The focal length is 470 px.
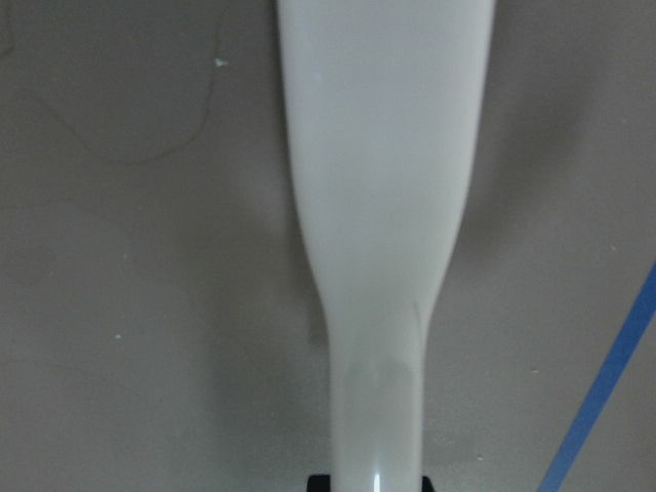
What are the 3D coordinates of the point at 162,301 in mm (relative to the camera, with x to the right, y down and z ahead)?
(-65, 22, 184)

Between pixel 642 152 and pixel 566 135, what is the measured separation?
0.027 meters

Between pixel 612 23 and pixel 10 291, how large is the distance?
0.226m

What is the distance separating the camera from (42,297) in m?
0.183

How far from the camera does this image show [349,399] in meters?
0.155

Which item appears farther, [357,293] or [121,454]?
[121,454]

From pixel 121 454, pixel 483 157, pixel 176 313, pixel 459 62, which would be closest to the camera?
pixel 459 62

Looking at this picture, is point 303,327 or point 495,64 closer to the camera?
point 495,64

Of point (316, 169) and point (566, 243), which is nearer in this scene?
point (316, 169)

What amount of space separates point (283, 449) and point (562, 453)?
132 mm

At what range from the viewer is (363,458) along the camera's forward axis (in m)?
0.152

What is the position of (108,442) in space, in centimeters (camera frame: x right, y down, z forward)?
(-10.3, 9.2, 22.0)

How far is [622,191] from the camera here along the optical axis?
0.534ft

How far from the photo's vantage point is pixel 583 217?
0.550ft

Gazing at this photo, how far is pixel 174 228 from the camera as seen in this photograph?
16.9 cm

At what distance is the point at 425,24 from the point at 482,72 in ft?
0.084

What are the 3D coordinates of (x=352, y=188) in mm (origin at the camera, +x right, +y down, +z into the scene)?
(7, -17, 142)

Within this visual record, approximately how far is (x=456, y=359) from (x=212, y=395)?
0.106 metres

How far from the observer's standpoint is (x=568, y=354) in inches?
7.73

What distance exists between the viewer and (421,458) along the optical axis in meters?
0.222

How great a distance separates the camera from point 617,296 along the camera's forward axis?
0.601 feet

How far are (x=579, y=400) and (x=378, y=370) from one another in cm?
11.2

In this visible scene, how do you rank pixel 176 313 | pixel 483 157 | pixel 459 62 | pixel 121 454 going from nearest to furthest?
pixel 459 62 < pixel 483 157 < pixel 176 313 < pixel 121 454
